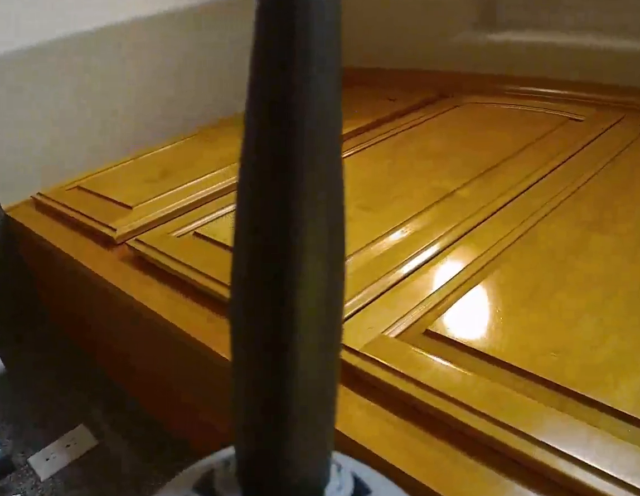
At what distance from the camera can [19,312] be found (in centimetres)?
115.9

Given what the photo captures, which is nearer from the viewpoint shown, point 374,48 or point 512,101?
point 512,101

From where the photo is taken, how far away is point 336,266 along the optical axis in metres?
0.091

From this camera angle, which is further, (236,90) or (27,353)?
(236,90)

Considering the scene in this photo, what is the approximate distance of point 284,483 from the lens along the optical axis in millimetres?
89

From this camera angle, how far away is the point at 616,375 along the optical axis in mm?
456

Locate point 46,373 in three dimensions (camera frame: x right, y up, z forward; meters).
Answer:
(-0.558, -0.250, 1.038)

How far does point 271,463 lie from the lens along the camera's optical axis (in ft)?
0.292

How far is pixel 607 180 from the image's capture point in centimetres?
81.5

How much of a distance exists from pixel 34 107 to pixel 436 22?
3.345 ft

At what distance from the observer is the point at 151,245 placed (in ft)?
2.620

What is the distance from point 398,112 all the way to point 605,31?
522mm

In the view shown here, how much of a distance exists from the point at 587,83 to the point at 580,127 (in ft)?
0.920

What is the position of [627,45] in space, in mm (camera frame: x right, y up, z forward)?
(670, 447, 1165)

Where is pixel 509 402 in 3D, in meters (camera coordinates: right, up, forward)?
(0.161, -0.128, 0.448)

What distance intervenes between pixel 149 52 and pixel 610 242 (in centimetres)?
105.4

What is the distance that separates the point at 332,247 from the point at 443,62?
5.006 feet

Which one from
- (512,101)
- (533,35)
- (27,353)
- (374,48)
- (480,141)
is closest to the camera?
(480,141)

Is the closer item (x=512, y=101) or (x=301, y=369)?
(x=301, y=369)

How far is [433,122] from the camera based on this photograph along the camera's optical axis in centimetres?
116.2

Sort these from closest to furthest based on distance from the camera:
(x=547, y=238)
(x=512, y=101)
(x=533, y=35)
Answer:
(x=547, y=238), (x=512, y=101), (x=533, y=35)

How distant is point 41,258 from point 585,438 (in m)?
0.994

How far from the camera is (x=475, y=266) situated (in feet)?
2.115
